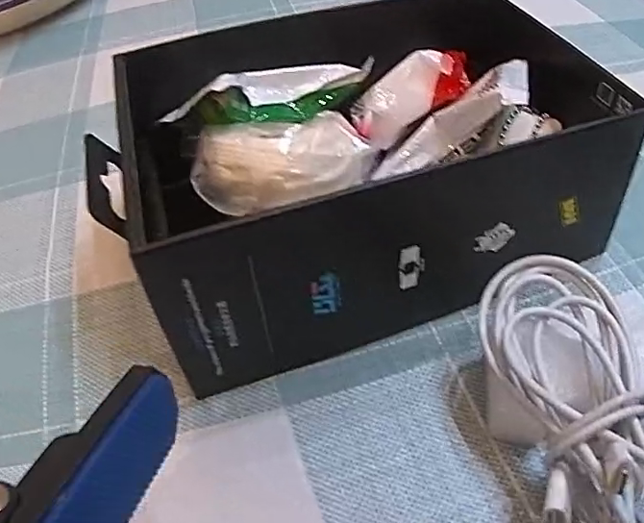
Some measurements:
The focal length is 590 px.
From this vantage point, how far off is the point at [428, 222]? (in cm) Format: JSON
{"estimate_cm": 17.6}
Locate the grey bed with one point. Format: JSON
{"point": null}
At which pixel can you see a black box, and how far away, in cm? Format: JSON
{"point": [391, 253], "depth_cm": 17.9}
